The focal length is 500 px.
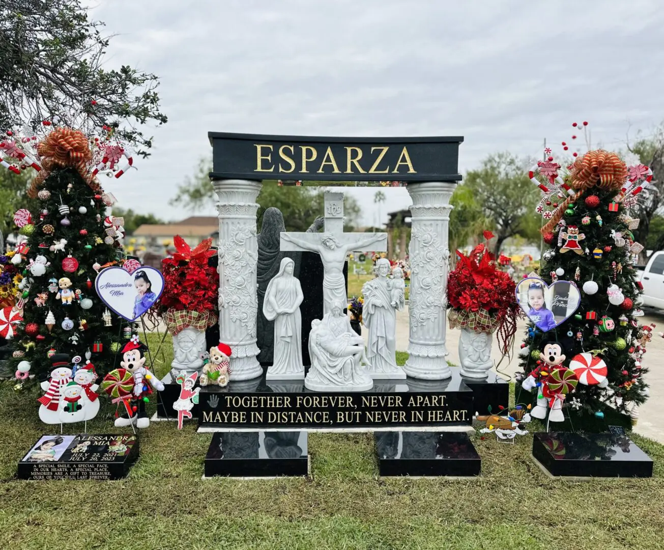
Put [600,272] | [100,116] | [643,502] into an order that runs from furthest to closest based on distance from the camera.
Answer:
[100,116]
[600,272]
[643,502]

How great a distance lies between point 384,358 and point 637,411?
3.52 m

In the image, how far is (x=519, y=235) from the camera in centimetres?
3684

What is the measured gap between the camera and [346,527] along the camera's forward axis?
3951mm

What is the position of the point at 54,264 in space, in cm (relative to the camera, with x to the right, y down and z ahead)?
(-331, -12, 596)

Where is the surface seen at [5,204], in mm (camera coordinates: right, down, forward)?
(-13759, -2968, 21047)

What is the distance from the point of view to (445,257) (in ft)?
20.7

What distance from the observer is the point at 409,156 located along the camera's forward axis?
20.0ft

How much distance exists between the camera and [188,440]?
5586 millimetres

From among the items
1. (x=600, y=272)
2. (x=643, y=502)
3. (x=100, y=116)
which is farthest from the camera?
(x=100, y=116)

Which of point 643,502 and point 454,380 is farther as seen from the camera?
point 454,380

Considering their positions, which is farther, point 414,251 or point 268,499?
point 414,251

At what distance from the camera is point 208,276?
6344mm

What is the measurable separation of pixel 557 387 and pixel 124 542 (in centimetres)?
452

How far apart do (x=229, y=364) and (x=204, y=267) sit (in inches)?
49.6

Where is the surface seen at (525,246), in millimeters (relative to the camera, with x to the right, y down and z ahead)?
(17437, -2593, 45062)

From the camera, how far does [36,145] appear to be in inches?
240

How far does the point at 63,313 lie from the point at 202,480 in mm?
2831

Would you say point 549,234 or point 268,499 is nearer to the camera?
point 268,499

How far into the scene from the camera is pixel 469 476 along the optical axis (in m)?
4.84

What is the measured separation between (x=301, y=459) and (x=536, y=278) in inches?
130

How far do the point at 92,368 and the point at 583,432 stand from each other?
5.55 meters

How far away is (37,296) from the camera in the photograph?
19.5ft
